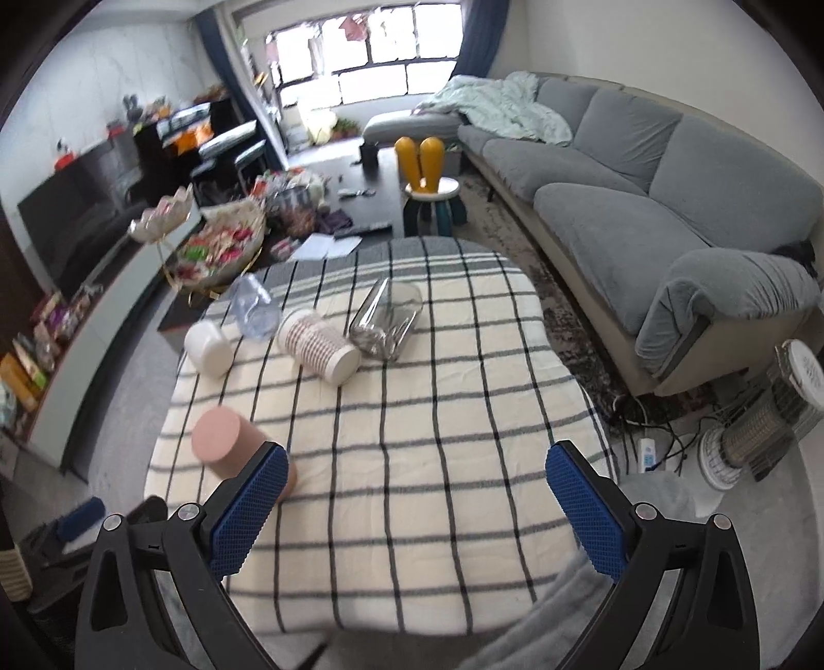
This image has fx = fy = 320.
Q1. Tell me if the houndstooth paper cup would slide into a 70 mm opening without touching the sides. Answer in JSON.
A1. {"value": true}

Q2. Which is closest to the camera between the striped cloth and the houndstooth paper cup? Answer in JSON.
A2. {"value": "striped cloth"}

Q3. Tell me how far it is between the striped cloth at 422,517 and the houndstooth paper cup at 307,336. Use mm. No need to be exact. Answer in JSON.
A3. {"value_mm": 236}

